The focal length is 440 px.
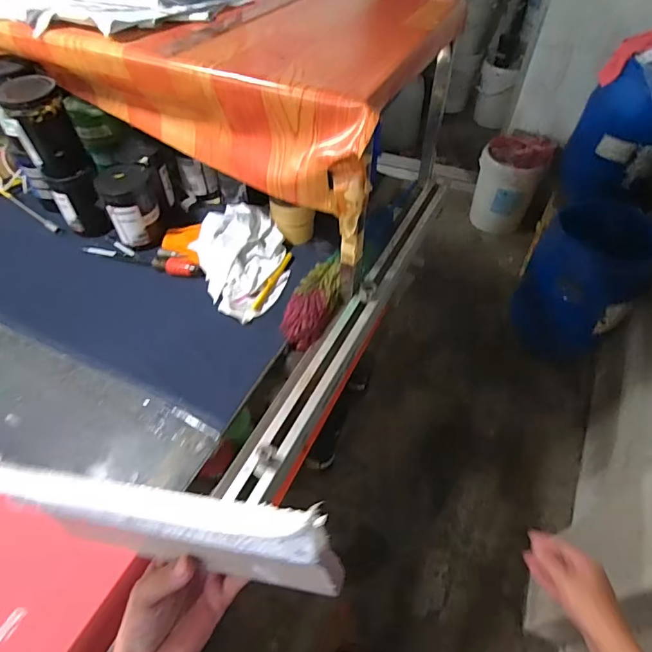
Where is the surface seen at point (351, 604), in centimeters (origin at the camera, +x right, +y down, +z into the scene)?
(7.1, 78.3, 125.0)

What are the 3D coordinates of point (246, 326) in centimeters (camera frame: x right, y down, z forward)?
(-15.8, 0.1, 88.7)

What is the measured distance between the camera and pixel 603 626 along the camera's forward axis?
46.1 cm

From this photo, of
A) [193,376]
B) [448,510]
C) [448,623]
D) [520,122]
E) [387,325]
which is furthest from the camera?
[520,122]

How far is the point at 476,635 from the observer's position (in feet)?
3.978

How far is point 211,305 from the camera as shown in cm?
91.5

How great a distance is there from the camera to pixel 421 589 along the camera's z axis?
50.42 inches

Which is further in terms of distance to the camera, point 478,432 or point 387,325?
point 387,325

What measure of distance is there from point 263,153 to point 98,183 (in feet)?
1.362

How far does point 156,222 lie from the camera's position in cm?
103.3

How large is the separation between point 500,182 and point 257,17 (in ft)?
5.203

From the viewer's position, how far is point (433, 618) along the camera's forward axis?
1234 millimetres

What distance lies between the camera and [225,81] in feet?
2.237

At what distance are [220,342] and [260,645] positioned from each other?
0.896 m

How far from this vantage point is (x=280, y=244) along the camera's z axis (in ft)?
3.333

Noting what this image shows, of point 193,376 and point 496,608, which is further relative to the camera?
point 496,608

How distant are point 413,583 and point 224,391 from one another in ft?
2.994

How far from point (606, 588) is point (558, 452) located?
1111 millimetres

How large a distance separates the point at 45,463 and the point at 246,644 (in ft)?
2.731

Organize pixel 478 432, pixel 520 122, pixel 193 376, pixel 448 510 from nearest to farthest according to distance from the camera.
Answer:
1. pixel 193 376
2. pixel 448 510
3. pixel 478 432
4. pixel 520 122

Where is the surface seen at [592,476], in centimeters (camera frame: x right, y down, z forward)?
(82.9, 46.7, 138.3)

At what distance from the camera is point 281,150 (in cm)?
74.6

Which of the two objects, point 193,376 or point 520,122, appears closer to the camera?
point 193,376
